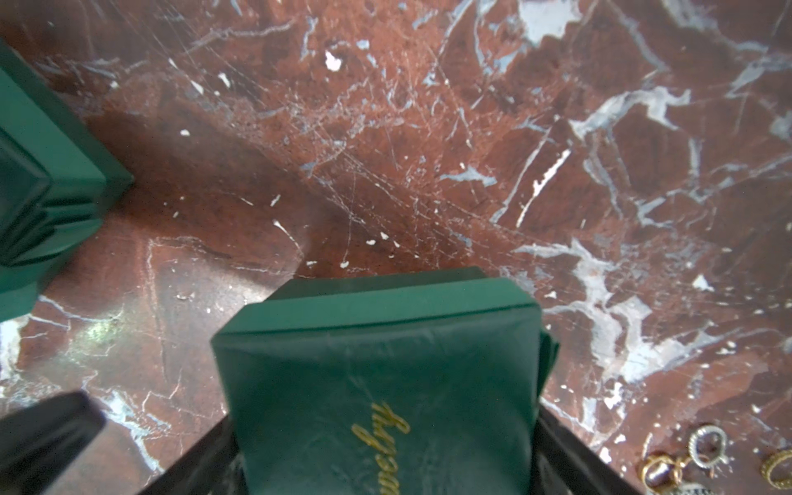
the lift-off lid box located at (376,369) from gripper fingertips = 3.4 centimeters
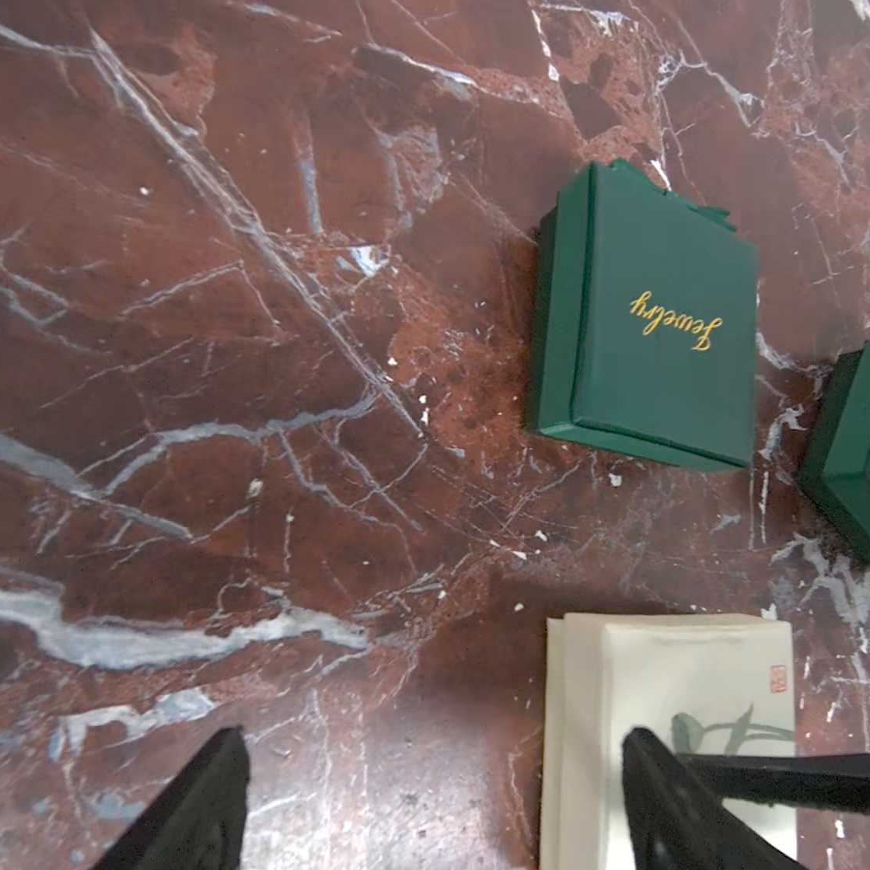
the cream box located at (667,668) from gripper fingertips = 10.3 centimeters
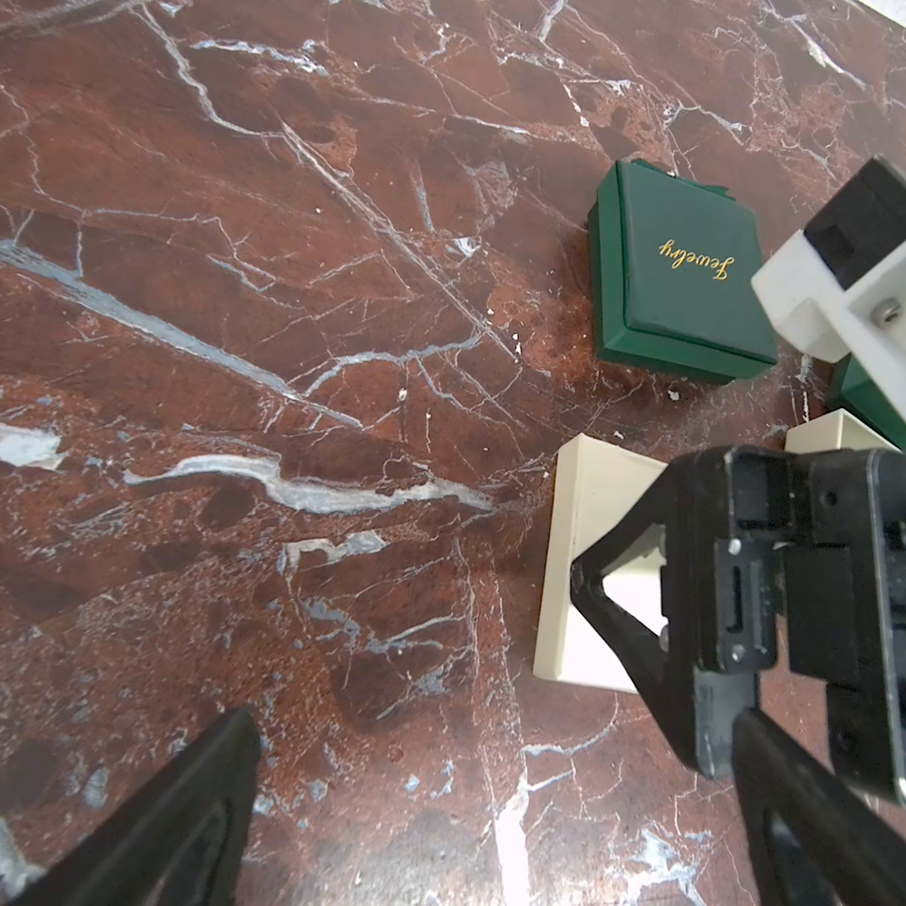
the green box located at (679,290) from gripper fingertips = 19.7 centimeters
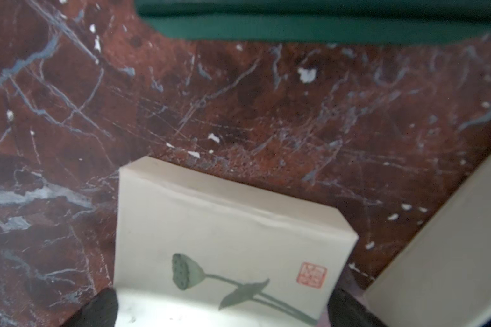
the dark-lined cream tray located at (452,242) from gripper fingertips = 8.8 centimeters
